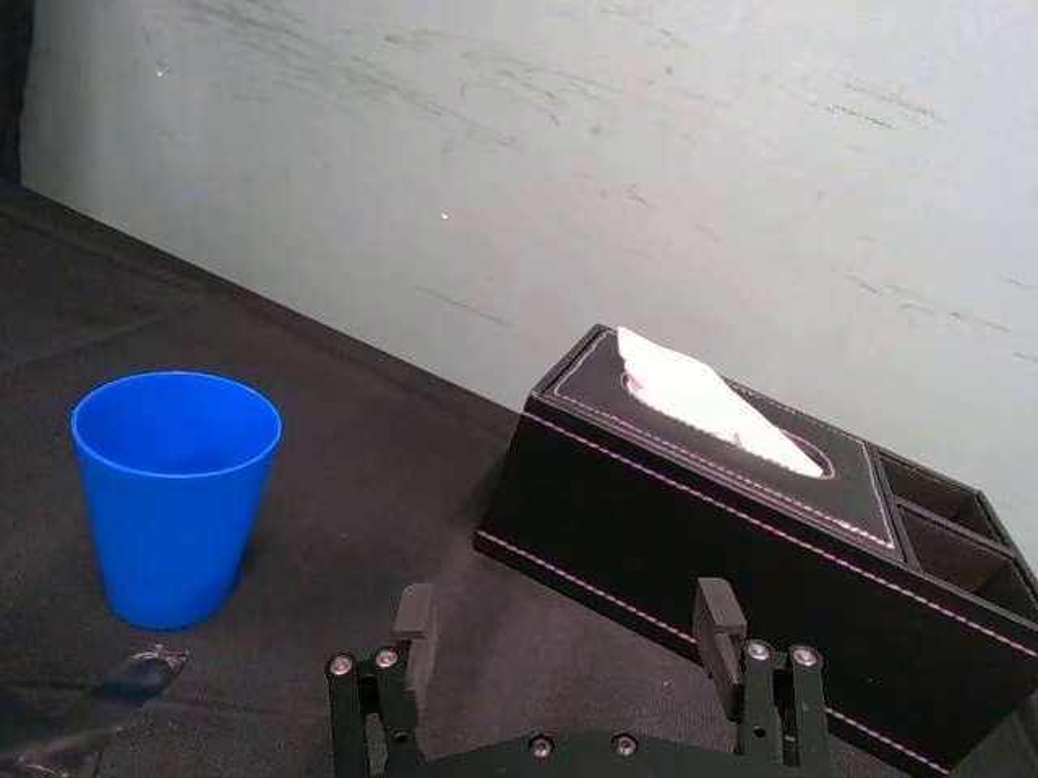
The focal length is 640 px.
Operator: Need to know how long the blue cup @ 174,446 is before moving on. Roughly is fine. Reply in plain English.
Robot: Along its longest axis, the blue cup @ 174,446 measures 0.09m.
